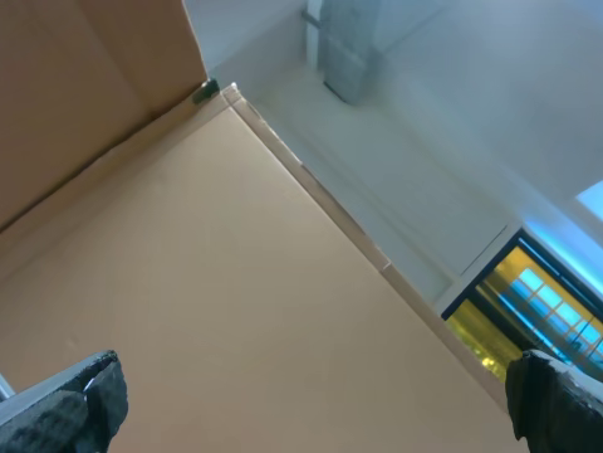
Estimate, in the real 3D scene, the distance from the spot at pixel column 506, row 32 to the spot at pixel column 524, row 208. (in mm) About 1034 mm
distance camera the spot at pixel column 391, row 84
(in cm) About 266.1 cm
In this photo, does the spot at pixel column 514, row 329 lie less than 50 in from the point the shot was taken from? No
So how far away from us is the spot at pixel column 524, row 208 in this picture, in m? About 2.397 m
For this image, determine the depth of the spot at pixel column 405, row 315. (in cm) About 80.1 cm
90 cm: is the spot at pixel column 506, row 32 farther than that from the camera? Yes
